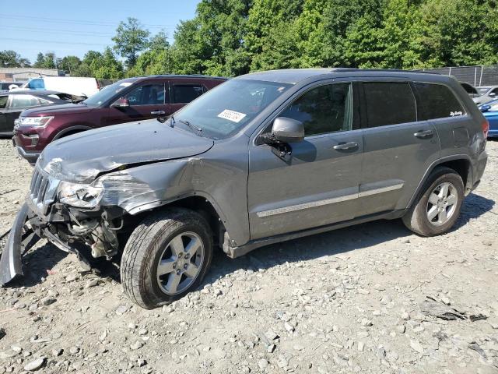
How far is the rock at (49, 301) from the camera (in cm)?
334.0
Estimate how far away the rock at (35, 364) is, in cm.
262.7
